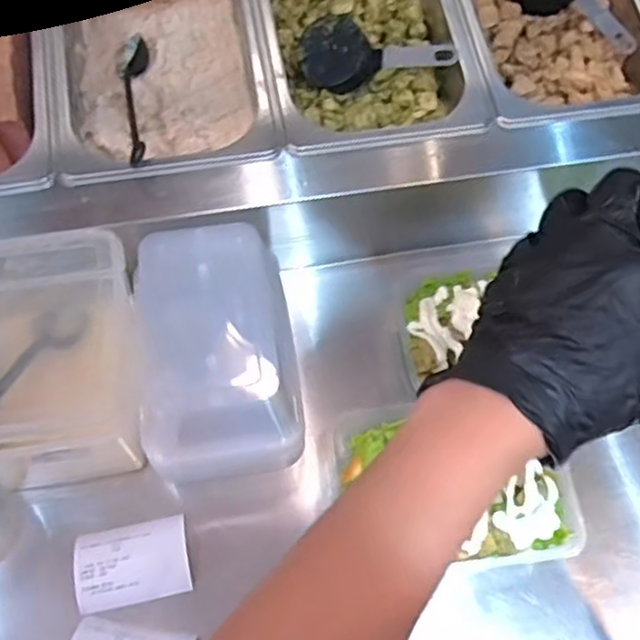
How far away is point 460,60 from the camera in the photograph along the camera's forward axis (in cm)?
56.9

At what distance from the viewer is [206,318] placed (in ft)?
1.549

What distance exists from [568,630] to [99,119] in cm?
52.9

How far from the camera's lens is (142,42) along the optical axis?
625 millimetres

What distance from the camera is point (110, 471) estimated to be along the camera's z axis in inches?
20.66

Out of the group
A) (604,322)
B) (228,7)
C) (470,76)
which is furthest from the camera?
(228,7)

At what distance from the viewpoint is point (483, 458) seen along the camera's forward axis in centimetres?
25.4

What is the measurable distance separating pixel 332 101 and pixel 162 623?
0.417m

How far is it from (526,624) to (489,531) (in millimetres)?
80

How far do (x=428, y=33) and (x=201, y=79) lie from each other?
8.15 inches

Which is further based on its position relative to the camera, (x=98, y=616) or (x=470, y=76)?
(x=470, y=76)

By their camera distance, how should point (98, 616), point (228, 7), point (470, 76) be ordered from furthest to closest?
point (228, 7) → point (470, 76) → point (98, 616)

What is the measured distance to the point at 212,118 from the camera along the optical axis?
1.920ft

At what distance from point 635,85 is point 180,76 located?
0.412m

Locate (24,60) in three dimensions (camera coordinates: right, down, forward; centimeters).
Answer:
(-24.1, -21.2, 55.5)

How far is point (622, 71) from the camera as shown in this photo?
61.1 centimetres

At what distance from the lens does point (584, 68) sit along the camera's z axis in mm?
585

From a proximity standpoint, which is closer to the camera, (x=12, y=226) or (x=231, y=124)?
(x=12, y=226)

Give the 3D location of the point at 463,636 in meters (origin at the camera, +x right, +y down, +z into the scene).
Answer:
(0.100, 0.220, 0.474)

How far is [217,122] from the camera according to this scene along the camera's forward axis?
583 mm

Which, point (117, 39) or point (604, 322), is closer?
point (604, 322)

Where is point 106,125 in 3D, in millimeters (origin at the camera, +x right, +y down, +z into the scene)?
(-176, -160, 560)
